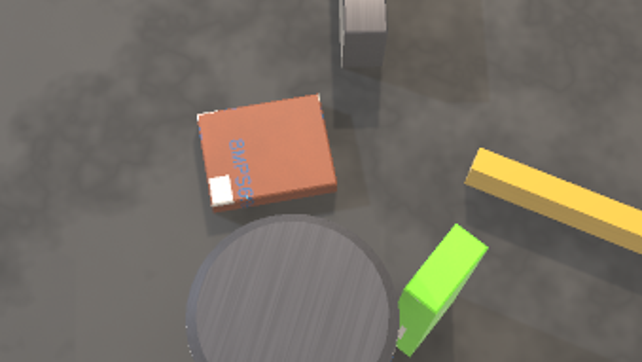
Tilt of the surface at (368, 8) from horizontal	0 deg
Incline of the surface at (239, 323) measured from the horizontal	0 deg
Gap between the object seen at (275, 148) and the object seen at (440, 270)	5.9 centimetres
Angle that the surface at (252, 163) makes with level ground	0 deg
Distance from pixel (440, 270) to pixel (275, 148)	12.9 centimetres
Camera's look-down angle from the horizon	71 deg
